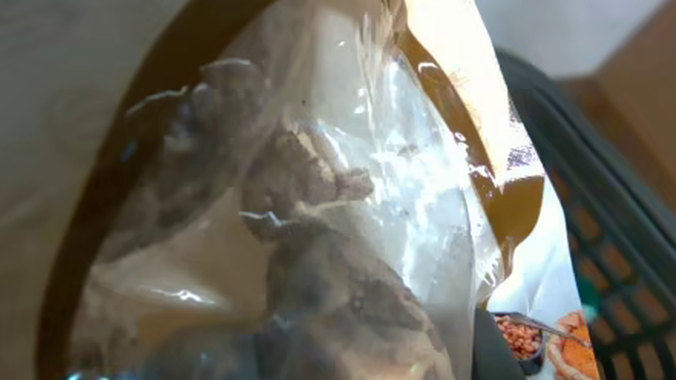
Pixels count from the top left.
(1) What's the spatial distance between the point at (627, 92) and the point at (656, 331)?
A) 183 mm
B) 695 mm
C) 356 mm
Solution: B) 695 mm
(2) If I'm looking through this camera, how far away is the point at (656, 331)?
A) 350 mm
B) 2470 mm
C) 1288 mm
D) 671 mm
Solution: A) 350 mm
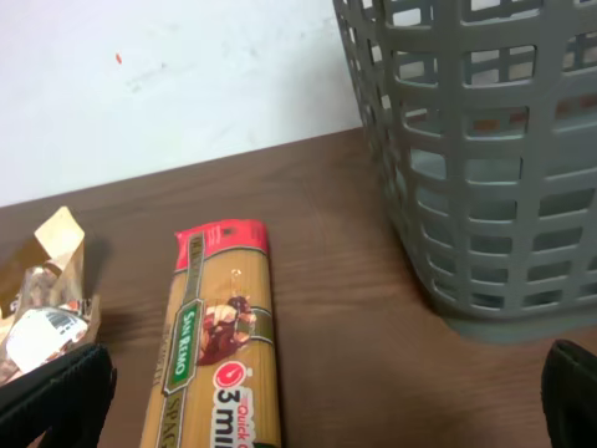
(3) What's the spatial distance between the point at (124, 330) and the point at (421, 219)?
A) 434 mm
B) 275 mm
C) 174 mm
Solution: B) 275 mm
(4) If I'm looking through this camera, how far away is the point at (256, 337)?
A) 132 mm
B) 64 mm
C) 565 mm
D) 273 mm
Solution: D) 273 mm
